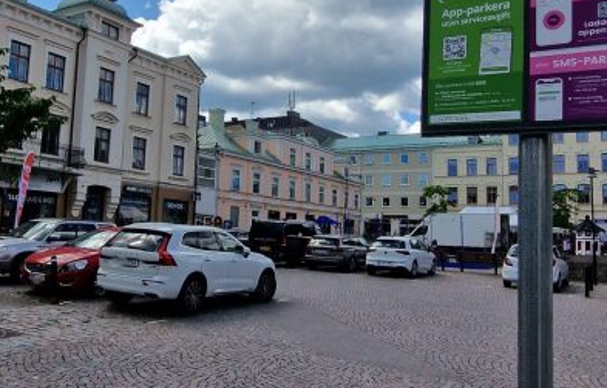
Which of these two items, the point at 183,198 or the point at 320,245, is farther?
the point at 183,198

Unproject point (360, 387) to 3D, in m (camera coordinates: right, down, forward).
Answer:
(0.63, 2.22, 7.35)

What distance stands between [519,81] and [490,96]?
0.11 meters

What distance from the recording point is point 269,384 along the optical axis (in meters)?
7.20

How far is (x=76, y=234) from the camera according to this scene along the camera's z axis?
1777 centimetres

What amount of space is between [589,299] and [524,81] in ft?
67.8

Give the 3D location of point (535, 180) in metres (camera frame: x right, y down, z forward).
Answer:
(0.80, -0.05, 2.24)

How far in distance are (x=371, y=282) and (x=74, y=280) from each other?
1236 cm

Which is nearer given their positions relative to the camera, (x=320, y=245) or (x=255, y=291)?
(x=255, y=291)

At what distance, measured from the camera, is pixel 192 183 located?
41462 millimetres

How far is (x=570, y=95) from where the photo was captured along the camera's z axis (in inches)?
86.9

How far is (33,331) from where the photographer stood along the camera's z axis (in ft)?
30.7

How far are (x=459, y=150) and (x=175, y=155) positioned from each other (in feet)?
146

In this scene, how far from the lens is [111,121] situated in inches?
1395

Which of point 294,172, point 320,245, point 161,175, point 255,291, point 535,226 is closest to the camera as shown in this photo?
point 535,226

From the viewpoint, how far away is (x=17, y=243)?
51.8 feet

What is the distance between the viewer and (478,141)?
76688 mm

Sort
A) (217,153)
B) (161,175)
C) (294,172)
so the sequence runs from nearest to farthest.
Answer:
(161,175)
(217,153)
(294,172)

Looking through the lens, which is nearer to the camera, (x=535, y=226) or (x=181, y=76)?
(x=535, y=226)

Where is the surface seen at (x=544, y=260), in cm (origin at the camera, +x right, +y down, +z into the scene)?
(81, 22, 221)

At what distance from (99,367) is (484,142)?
7236 cm

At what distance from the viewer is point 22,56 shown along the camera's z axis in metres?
30.6

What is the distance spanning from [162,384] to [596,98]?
19.3ft
